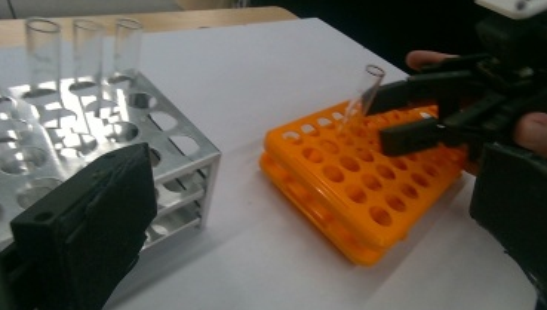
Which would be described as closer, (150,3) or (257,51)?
(257,51)

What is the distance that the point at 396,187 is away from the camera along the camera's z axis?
24.9cm

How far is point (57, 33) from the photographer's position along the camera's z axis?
0.554 feet

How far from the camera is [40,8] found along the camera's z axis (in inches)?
67.27

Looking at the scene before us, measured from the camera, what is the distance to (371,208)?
0.747ft

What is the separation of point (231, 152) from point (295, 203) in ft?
0.270

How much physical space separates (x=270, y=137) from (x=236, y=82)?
0.162 metres

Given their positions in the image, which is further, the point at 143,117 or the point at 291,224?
the point at 291,224

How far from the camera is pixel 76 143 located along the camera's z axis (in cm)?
16.7

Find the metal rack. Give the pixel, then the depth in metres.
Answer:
[76,141], 0.168 metres

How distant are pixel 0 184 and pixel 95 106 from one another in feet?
0.219

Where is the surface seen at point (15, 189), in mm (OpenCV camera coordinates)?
(-112, 15, 140)

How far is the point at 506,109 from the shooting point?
210 millimetres

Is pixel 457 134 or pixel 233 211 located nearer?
pixel 457 134

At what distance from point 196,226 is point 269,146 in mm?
81

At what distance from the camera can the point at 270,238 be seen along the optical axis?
9.63 inches

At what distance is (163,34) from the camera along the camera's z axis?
1.414 ft

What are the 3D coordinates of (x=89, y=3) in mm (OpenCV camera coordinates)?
(-1091, -899, 1897)
